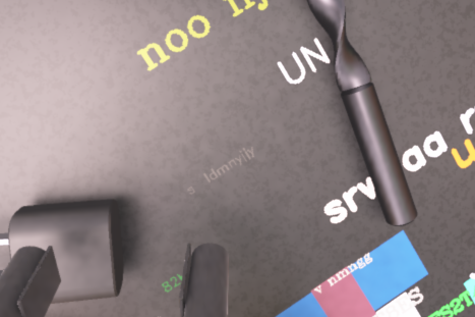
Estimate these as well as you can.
Compared with the jaws, the drill bit is off to the right.
The approach depth from the fingertips to the charger is about 15 mm.
To bring the tool in line with the charger, nudge it left.
